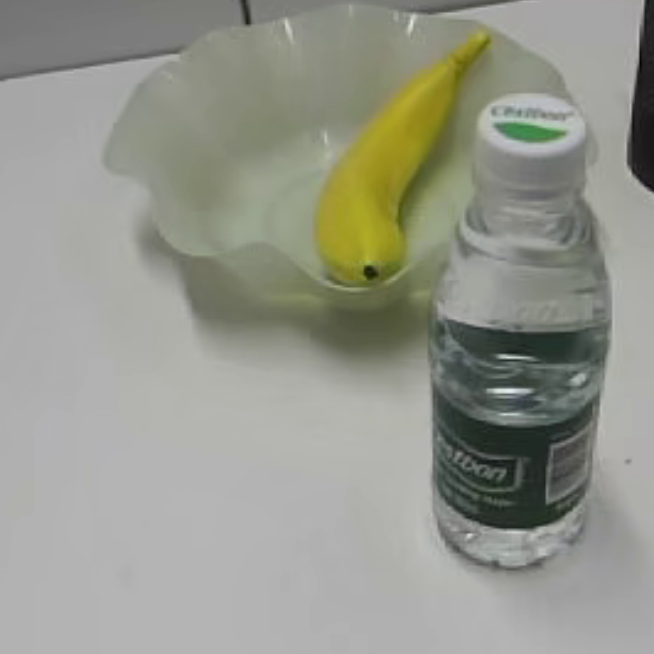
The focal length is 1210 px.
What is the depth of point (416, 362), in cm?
51.2
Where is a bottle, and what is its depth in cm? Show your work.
Pixel: (512, 357)
Edge pixels: (429, 330), (610, 330)
Apparent size = 610 - 429 = 181 px
Actual size ≈ 5.7 cm
Distance from the camera = focal length × actual size / apparent size = 1210 × 5.7 / 181 = 38.1 cm
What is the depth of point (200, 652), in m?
0.41
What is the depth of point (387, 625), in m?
0.42
